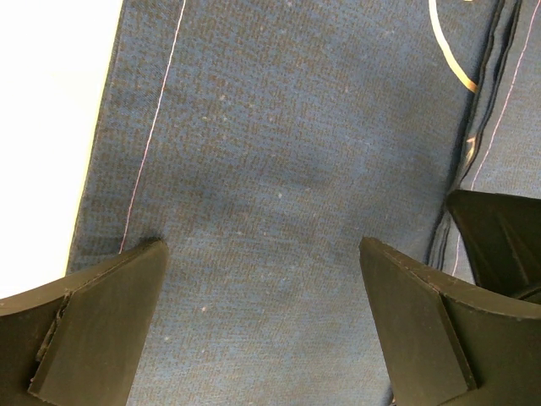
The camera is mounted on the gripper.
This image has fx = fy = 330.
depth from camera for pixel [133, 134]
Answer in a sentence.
It's about 12.9 centimetres away.
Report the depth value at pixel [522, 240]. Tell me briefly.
About 16.3 centimetres from the camera.
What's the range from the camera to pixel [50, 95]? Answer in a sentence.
The depth is 11.4 centimetres.
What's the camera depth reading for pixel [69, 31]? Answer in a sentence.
That's 11.0 centimetres.
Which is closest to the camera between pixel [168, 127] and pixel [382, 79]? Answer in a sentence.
Pixel [168, 127] is closer.
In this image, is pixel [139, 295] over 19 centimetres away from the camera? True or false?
false
